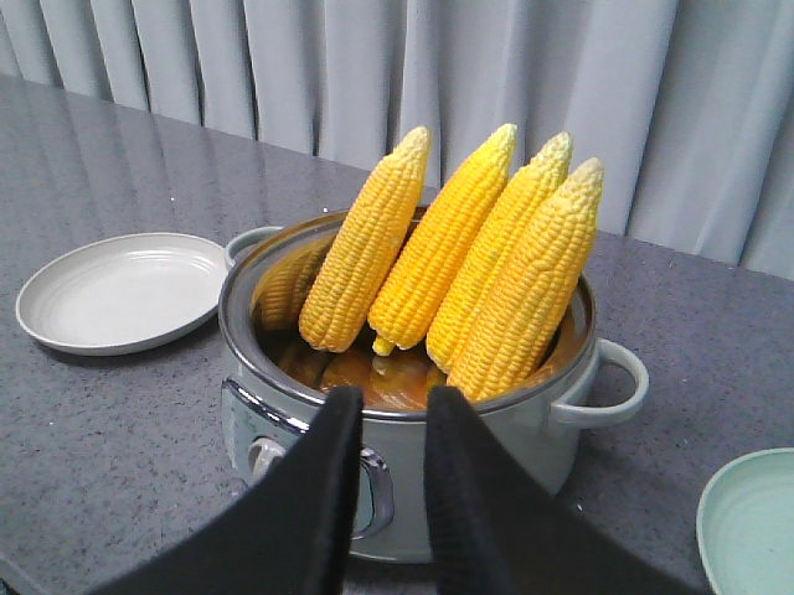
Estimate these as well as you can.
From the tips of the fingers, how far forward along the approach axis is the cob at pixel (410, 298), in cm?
~30.5 centimeters
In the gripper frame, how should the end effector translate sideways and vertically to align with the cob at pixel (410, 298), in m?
right 0.014 meters; down 0.100 meters
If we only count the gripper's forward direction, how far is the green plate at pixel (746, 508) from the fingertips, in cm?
~22.1 centimeters
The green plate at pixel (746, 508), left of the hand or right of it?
right
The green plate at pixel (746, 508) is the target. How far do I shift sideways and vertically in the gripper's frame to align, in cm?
right 23.3 centimeters; down 21.6 centimeters
